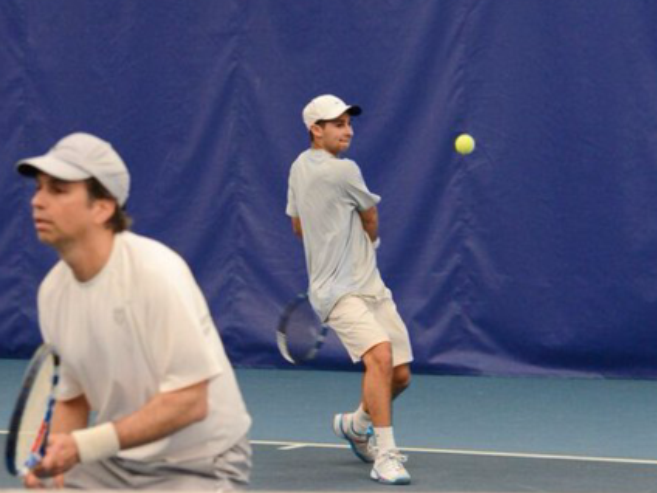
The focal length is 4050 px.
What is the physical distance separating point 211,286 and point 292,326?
263 inches

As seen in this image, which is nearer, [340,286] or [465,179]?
[340,286]

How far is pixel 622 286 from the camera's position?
2407 cm

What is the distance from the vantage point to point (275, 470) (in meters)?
17.7

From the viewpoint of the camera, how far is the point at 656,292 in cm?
2388

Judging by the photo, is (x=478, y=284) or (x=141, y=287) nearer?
(x=141, y=287)

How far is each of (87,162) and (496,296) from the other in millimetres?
15532

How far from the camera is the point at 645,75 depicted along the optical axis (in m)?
23.7

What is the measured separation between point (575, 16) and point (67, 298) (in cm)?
1494

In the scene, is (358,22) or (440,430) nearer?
(440,430)

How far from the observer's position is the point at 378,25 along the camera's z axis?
24565 mm

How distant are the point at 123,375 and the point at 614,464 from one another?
9.21m

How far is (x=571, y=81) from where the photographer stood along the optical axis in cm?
2403

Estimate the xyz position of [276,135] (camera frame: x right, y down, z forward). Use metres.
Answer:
(-0.32, -0.68, 24.97)

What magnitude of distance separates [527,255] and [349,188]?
279 inches

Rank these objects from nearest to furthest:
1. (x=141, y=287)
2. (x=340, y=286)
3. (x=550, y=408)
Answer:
(x=141, y=287) < (x=340, y=286) < (x=550, y=408)

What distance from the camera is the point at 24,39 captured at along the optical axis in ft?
85.7

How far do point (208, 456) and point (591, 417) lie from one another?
39.8 feet

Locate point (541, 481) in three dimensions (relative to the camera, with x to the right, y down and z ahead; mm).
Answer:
(900, 991, 17121)

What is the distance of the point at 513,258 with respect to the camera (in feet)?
80.0

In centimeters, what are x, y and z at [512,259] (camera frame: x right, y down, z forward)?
(110, 8, 2437)

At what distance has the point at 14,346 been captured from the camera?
86.5 ft

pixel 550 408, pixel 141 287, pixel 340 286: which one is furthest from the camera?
pixel 550 408
